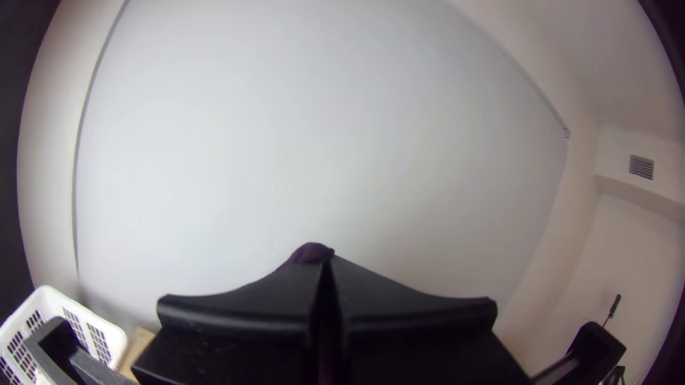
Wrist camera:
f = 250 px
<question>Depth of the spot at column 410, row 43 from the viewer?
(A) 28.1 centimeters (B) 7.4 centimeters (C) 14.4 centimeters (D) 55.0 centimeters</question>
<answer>D</answer>
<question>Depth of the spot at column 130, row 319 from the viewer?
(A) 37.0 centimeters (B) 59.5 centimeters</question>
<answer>B</answer>
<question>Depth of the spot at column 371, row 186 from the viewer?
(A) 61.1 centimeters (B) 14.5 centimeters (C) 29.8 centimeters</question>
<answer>A</answer>
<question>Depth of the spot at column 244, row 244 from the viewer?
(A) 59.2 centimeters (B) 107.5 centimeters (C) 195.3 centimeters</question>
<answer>A</answer>
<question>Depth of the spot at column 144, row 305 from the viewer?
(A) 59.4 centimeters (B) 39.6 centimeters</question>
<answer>A</answer>
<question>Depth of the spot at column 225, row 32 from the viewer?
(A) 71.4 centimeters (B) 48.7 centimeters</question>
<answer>B</answer>
